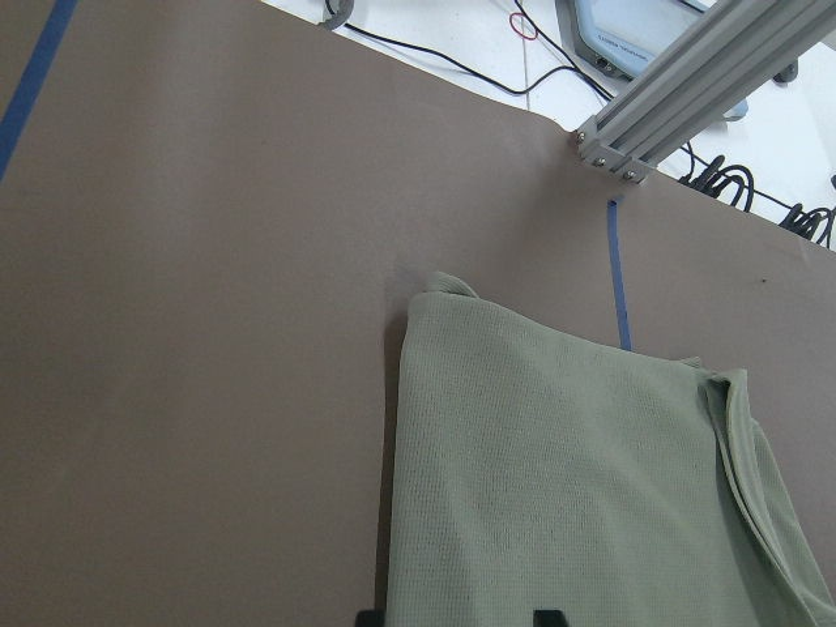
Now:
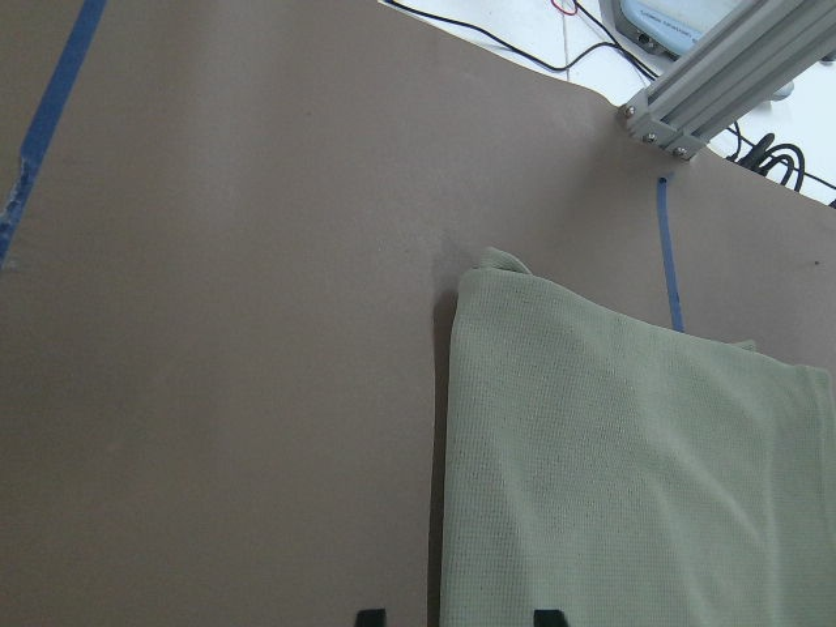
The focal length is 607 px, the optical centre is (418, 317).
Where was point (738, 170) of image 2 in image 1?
[688, 192]
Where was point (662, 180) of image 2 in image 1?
[613, 203]
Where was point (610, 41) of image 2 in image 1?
[569, 64]
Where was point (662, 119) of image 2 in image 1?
[611, 145]
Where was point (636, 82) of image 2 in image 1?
[595, 105]
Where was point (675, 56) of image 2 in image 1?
[631, 80]
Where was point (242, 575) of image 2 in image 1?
[188, 594]
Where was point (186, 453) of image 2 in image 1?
[134, 476]
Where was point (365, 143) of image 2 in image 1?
[318, 170]
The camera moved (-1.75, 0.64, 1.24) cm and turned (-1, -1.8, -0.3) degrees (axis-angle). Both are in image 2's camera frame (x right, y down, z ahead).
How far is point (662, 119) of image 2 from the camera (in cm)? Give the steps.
In image 1: (611, 145)
Lens distortion: small
Without the rotation = (611, 145) rotated by (1, 1.8, 0.3) degrees = (634, 133)
Disparity in x = 634 - 662 = -28 px
Pixels from centre = 634 - 418 = 216 px
Depth = (focal length * move right - pixels from centre * move ahead) / disparity = (607 * (-1.75) - 216 * 1.24) / (-28) = (-1062.25 - 267.84) / (-28) = -1330.09 / (-28) = 47.5 cm
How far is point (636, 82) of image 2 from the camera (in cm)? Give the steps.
In image 1: (595, 105)
Lens distortion: small
Without the rotation = (595, 105) rotated by (1, 1.8, 0.3) degrees = (618, 92)
Disparity in x = 618 - 636 = -18 px
Pixels from centre = 618 - 418 = 200 px
Depth = (focal length * move right - pixels from centre * move ahead) / disparity = (607 * (-1.75) - 200 * 1.24) / (-18) = (-1062.25 - 248) / (-18) = -1310.25 / (-18) = 72.8 cm
